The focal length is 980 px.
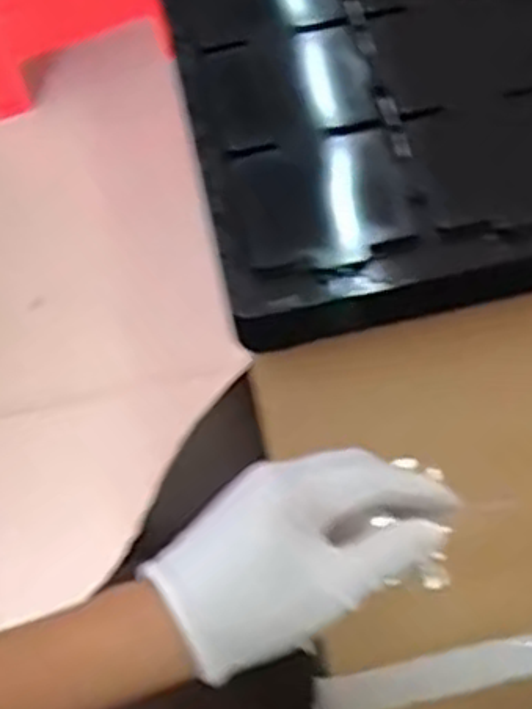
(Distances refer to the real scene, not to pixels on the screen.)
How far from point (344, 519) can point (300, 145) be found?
0.242m

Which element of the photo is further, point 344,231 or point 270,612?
point 344,231

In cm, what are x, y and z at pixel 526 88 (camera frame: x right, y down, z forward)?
(15.8, -16.1, 58.4)

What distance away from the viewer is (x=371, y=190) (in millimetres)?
560

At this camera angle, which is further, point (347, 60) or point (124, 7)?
point (124, 7)

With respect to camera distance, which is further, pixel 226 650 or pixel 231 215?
pixel 231 215

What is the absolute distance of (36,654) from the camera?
1.362ft

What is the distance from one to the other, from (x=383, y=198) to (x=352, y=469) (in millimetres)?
190

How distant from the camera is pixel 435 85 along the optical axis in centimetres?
58.3

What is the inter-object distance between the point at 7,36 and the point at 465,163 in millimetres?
1042

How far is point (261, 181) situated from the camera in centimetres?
56.5

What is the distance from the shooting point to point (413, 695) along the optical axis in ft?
1.629

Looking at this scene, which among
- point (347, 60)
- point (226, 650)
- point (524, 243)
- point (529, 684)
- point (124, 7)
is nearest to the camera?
point (226, 650)

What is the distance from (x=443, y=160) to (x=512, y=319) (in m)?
0.104

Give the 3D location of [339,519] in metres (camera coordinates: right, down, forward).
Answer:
(0.032, 0.071, 0.427)

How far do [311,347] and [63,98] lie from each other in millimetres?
1094

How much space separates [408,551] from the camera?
0.419 meters

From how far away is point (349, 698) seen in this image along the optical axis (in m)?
0.503

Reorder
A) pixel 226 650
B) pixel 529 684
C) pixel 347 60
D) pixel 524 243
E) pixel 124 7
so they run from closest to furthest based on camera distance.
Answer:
pixel 226 650 → pixel 529 684 → pixel 524 243 → pixel 347 60 → pixel 124 7

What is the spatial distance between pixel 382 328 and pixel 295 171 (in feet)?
0.349

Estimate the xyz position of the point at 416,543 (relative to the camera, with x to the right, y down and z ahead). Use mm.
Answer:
(64, 80, 421)

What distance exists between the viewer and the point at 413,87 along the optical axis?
0.581 metres

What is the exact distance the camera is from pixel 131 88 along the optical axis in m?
1.525
